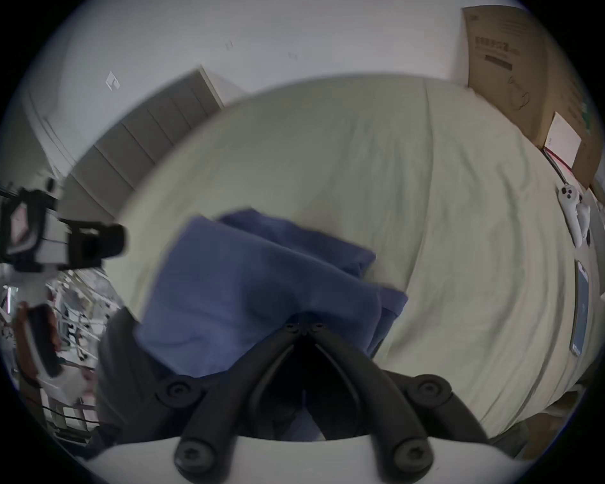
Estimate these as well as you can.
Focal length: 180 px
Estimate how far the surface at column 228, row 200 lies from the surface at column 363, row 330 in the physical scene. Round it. roughly 22 centimeters
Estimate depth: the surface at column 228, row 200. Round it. roughly 23 centimeters
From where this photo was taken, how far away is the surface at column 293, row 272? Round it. roughly 12 centimeters
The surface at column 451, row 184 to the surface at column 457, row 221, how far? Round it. roughly 5 centimeters
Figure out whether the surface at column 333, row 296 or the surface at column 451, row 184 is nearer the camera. the surface at column 333, row 296
